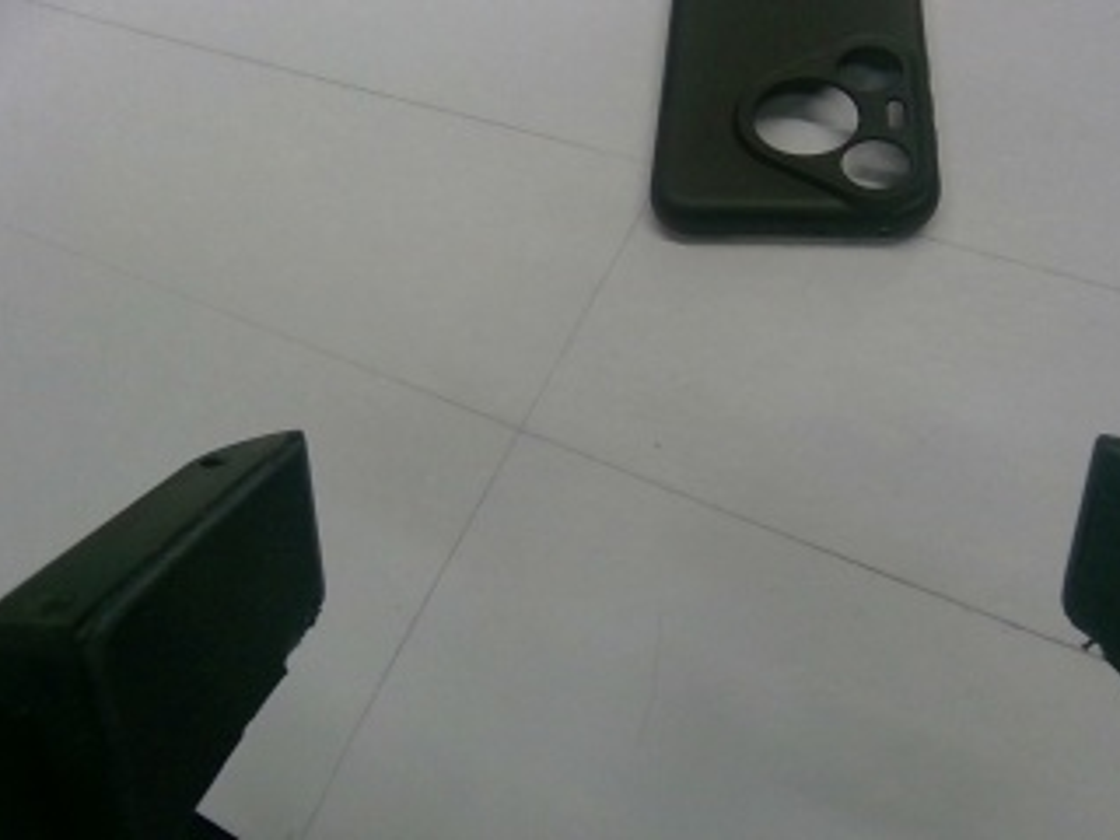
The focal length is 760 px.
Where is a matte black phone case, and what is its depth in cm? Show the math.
Position in the image: (750, 47)
Opposite edges: (663, 117), (929, 117)
Size in pixels = 929 - 663 = 266 px
Physical size: about 7.5 cm
Depth = focal length * physical size / size in pixels = 760 * 7.5 / 266 = 21.4 cm
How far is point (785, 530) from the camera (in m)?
0.177
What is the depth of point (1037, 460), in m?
0.176
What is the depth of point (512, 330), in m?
0.210
